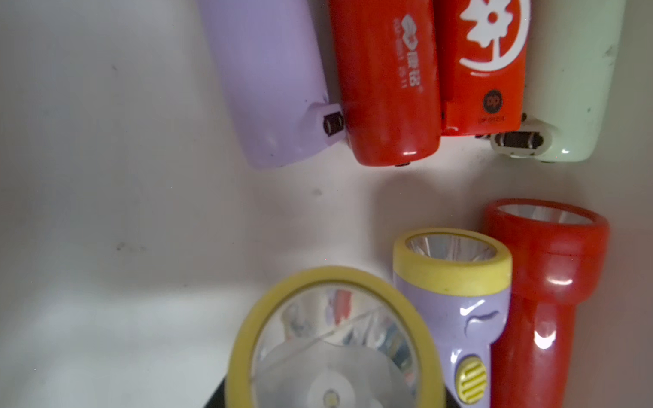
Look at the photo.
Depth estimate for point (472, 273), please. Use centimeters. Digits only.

10.2

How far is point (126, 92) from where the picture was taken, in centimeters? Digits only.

11.0

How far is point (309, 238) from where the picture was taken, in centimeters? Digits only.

13.5

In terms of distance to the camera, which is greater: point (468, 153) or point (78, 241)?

point (468, 153)

